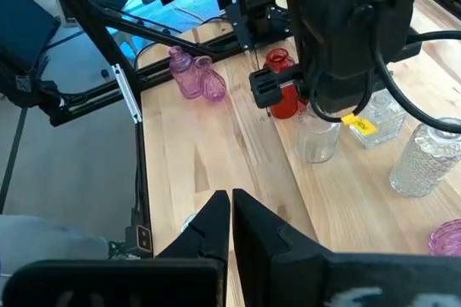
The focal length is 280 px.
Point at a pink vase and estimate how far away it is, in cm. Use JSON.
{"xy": [212, 83], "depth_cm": 62.3}
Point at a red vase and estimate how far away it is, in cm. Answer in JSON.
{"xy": [279, 60], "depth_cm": 43.0}
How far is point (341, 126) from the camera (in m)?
0.481
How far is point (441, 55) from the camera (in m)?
0.537
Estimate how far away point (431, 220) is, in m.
0.371
